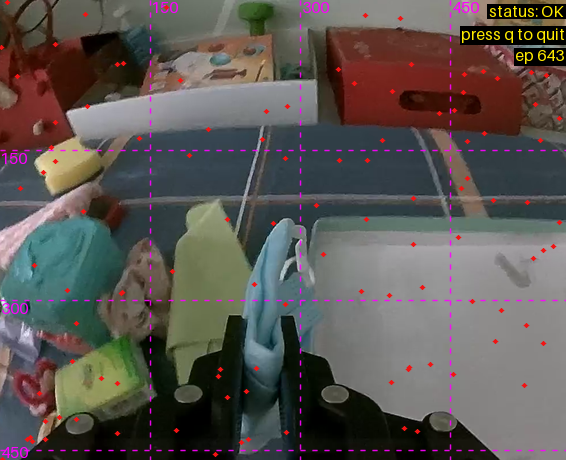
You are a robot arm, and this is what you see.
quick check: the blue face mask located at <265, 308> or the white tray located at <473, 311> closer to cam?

The blue face mask

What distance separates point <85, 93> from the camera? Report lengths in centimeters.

Approximately 54.6 centimetres

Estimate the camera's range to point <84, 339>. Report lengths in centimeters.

Approximately 20.7 centimetres

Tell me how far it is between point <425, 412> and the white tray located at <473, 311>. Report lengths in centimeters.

Approximately 9.2 centimetres

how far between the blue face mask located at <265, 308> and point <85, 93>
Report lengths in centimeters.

Approximately 62.7 centimetres

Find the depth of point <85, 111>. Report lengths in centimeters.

Approximately 49.1 centimetres

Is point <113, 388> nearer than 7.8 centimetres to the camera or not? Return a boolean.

False

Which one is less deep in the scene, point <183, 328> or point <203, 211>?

Point <183, 328>

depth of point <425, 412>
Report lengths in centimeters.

Approximately 19.7 centimetres

